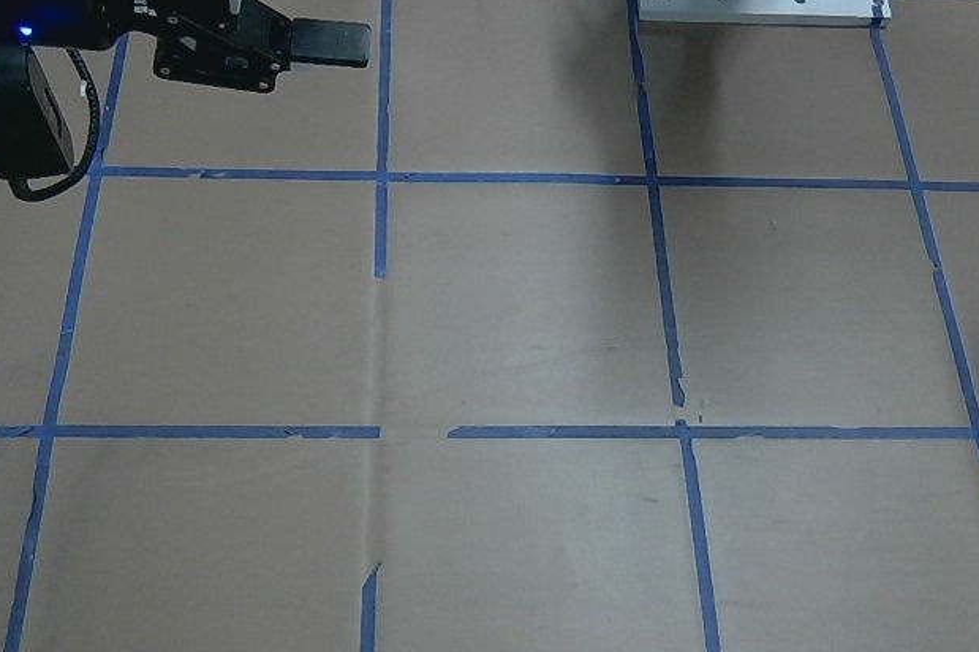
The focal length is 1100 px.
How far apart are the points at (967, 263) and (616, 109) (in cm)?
33.4
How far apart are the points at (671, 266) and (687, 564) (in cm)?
25.3
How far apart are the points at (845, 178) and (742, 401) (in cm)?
25.0
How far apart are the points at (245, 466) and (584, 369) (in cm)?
27.5
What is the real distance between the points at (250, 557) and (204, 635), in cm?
6.1
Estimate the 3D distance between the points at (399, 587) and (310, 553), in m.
0.07
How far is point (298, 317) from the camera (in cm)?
89.9
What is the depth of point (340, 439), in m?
0.84
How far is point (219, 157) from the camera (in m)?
0.98
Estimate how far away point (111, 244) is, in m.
0.92
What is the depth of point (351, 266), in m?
0.92
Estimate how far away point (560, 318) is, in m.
0.90
